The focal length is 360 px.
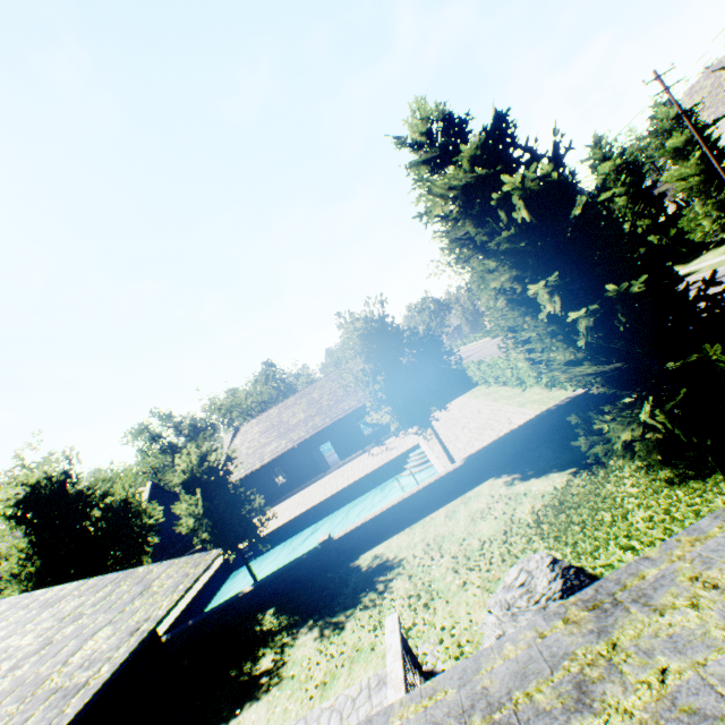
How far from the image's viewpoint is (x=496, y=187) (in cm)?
862

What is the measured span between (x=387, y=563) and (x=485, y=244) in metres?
9.44

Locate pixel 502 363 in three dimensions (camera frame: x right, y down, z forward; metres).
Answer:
(8.91, 0.04, 23.08)

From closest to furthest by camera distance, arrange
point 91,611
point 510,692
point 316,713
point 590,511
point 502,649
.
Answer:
point 510,692 → point 502,649 → point 91,611 → point 316,713 → point 590,511

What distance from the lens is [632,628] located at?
2012 mm

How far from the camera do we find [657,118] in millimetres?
24078

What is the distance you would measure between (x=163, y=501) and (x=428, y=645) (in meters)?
40.7

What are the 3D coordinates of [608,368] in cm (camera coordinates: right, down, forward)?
(510, 13, 750)

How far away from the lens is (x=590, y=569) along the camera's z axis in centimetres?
661

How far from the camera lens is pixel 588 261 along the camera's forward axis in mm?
8164

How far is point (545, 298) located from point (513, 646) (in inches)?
271

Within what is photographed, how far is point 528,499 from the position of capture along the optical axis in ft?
32.6

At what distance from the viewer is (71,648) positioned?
5441 mm

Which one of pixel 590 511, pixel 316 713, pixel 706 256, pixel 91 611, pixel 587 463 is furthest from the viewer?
pixel 706 256

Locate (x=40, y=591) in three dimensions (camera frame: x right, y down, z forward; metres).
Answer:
(-7.15, 5.09, 8.05)

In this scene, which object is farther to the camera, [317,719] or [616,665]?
[317,719]

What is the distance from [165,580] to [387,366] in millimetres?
8971

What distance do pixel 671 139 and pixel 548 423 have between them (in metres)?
24.3

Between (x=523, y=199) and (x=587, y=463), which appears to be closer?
(x=523, y=199)

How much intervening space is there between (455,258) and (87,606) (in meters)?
10.3

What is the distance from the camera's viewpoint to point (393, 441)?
92.8 ft

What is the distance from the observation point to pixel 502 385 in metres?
25.0

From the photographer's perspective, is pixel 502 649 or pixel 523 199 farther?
pixel 523 199
